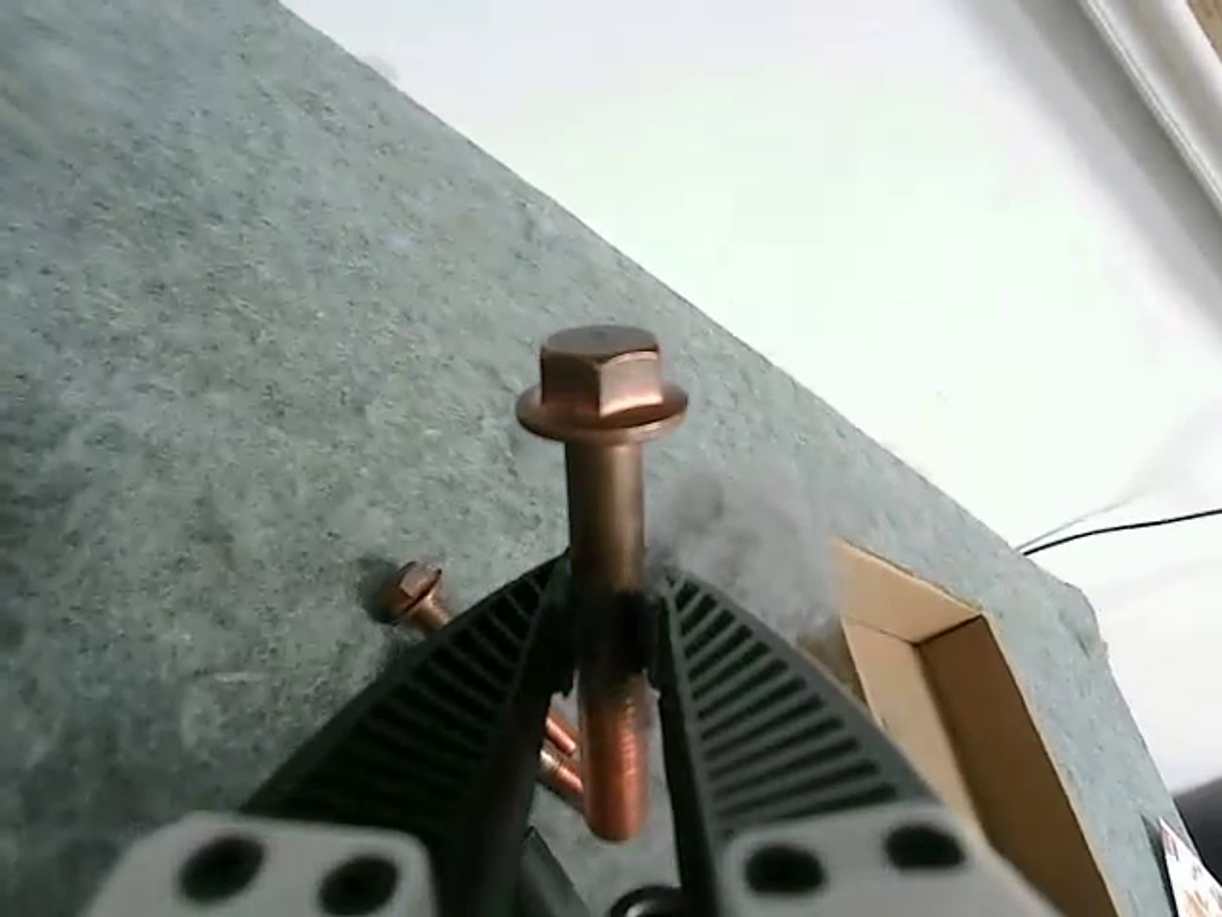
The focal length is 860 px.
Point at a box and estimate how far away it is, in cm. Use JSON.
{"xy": [919, 654], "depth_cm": 45.5}
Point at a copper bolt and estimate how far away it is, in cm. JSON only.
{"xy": [600, 400], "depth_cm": 11.0}
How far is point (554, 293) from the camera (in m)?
0.404
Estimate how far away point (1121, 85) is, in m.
0.423
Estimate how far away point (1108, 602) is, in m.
0.760
